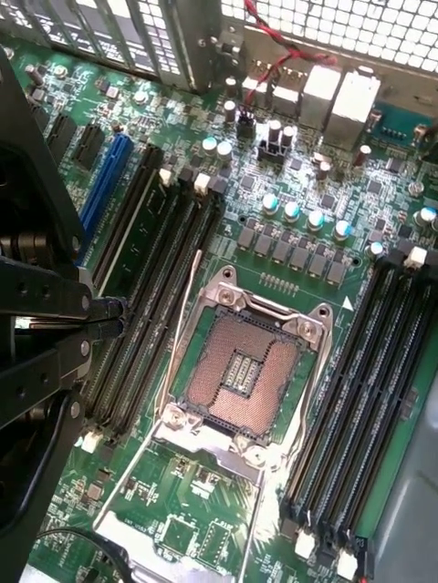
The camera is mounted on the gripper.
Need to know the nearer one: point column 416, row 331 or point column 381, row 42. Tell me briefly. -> I'd say point column 381, row 42.
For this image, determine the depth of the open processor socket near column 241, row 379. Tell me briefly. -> Approximately 19.1 cm.
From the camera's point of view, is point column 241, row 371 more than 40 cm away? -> No
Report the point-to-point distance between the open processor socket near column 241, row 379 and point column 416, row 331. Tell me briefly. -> I'd say 9.4 cm.
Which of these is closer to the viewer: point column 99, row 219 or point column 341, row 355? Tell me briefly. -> Point column 341, row 355 is closest.
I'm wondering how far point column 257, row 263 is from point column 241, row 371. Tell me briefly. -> Roughly 5.9 cm.
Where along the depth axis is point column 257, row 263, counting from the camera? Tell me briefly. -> 19.9 cm, roughly.
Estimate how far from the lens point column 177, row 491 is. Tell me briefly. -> Around 19.0 cm.
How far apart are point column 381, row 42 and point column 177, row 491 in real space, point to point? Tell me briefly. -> Just about 23.9 cm.
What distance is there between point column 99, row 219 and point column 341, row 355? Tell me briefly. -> About 15.7 cm, straight-line.
